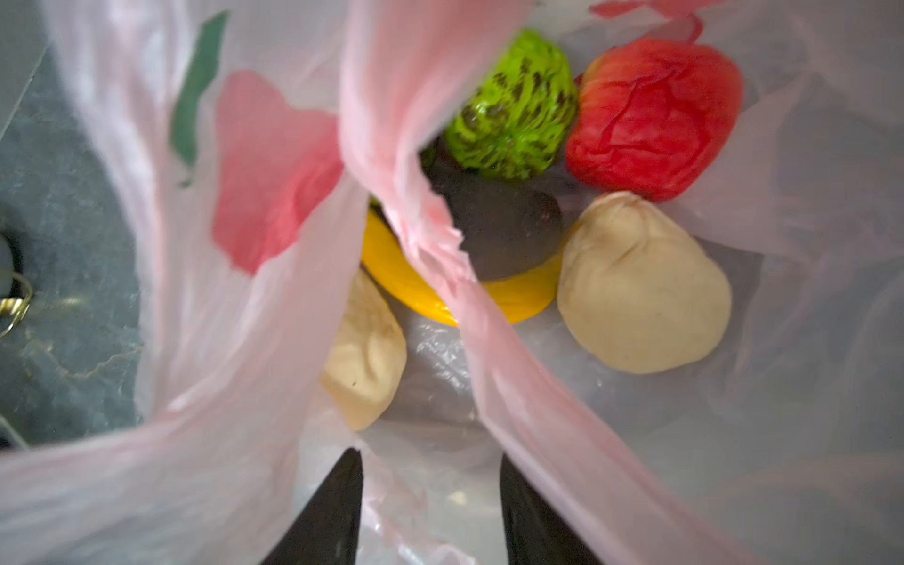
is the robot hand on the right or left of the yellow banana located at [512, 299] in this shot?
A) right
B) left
B)

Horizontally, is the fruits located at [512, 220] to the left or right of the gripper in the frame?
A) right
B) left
A)

